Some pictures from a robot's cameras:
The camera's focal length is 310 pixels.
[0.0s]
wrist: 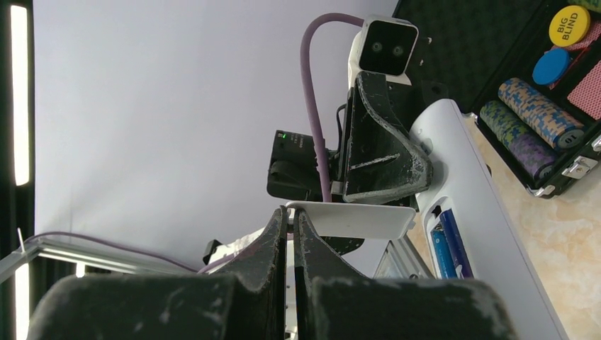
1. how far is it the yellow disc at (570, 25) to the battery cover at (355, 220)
Looks like 18.6 inches.
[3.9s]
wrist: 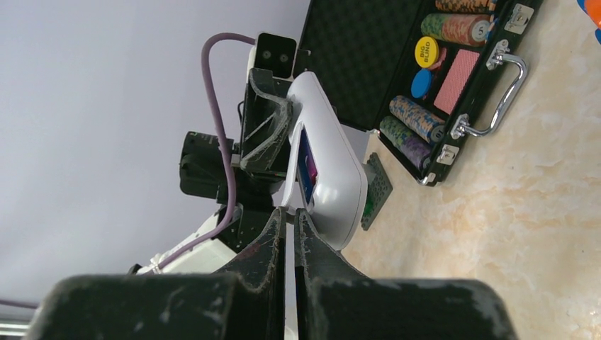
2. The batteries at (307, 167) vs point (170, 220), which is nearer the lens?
The nearer one is the batteries at (307, 167).
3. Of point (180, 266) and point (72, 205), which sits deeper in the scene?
That's point (72, 205).
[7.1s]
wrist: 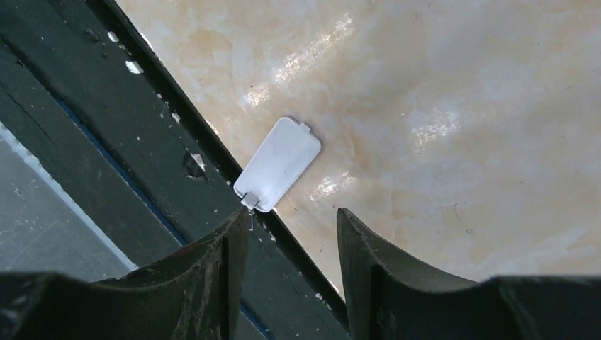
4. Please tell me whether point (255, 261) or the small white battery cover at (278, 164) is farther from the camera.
Farther: point (255, 261)
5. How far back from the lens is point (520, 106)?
The depth is 5.4 inches.
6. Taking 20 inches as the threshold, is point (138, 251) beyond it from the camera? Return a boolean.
false
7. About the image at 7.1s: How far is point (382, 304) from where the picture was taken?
I'd estimate 2.7 inches.
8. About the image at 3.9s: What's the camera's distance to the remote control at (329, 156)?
It's 5.6 inches away.
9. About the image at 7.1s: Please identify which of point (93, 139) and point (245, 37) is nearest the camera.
Point (245, 37) is closer.
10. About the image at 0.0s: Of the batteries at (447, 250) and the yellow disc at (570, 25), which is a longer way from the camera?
The yellow disc is deeper.
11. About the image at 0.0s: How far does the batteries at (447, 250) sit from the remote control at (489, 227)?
I'd say 0.9 inches.
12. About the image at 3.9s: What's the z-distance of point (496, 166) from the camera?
Maybe 15.0 inches.
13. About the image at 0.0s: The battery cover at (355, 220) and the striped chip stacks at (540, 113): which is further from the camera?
Probably the striped chip stacks.
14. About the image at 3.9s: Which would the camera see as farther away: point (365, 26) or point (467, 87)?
That would be point (365, 26).
